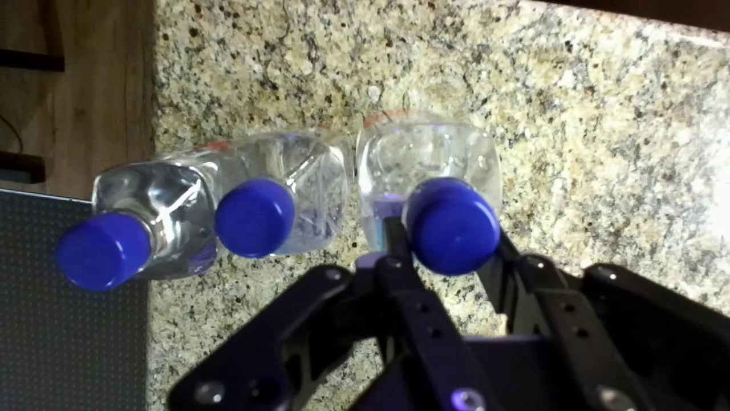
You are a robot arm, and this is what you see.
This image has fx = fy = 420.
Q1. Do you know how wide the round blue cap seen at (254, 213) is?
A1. 3.0 centimetres or so.

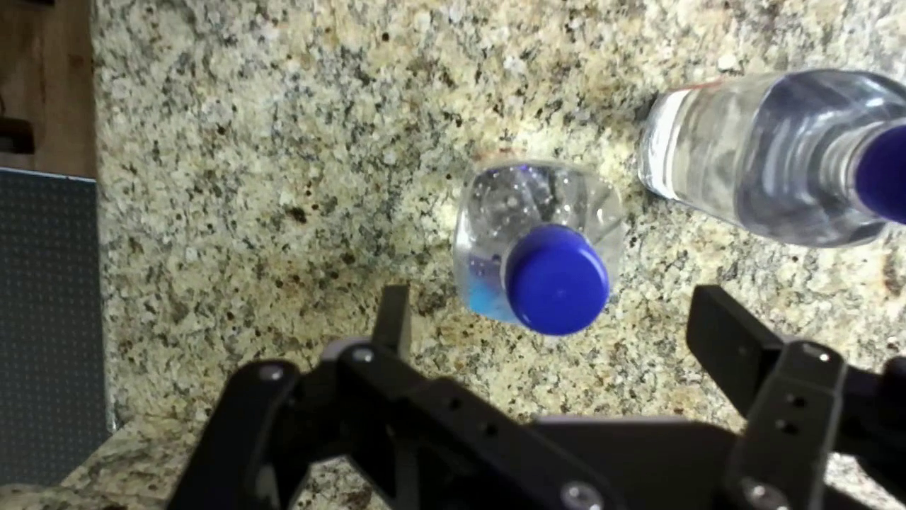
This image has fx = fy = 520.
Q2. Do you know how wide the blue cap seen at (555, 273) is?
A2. 2.9 centimetres or so.

